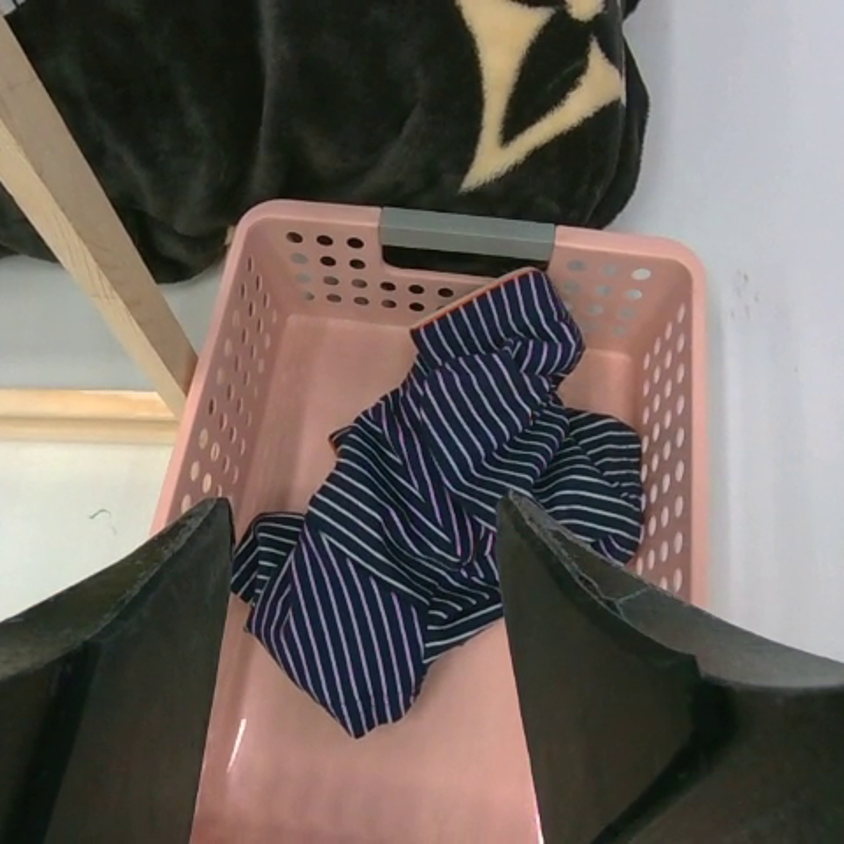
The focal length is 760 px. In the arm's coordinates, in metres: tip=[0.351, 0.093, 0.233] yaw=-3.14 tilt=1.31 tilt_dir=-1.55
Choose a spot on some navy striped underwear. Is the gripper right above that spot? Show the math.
Navy striped underwear: pixel (364, 575)
Going straight down, the gripper lands at: (391, 647)
Error right in the image ≈ -0.011 m
Error up in the image ≈ 0.028 m
Image right, in the arm's axes = (cos(yaw), sin(yaw)) = (cos(-3.14), sin(-3.14)) = (-1.000, -0.002)
Image up, in the arm's axes = (-sin(yaw), cos(yaw)) = (0.002, -1.000)
Move = error right × image right + error up × image up = -0.011 × (-1.000, -0.002) + 0.028 × (0.002, -1.000) = (0.011, -0.028) m
New position = tip + move = (0.351, 0.093) + (0.011, -0.028) = (0.362, 0.065) m
Length of the move = √(0.011² + (-0.028)²) = 0.030 m
Lined up (within 0.02 m)? 0.030 ≥ 0.02, so no
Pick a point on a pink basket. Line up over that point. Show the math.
Pink basket: pixel (308, 352)
Going straight down, the gripper lands at: (391, 647)
Error right in the image ≈ -0.045 m
Error up in the image ≈ 0.160 m
Image right, in the arm's axes = (cos(yaw), sin(yaw)) = (cos(-3.14), sin(-3.14)) = (-1.000, -0.002)
Image up, in the arm's axes = (-sin(yaw), cos(yaw)) = (0.002, -1.000)
Move = error right × image right + error up × image up = -0.045 × (-1.000, -0.002) + 0.160 × (0.002, -1.000) = (0.045, -0.160) m
New position = tip + move = (0.351, 0.093) + (0.045, -0.160) = (0.396, -0.067) m
Length of the move = √(0.045² + (-0.160)²) = 0.166 m
Lined up before moving (within 0.02 m)? 0.166 ≥ 0.02, so no
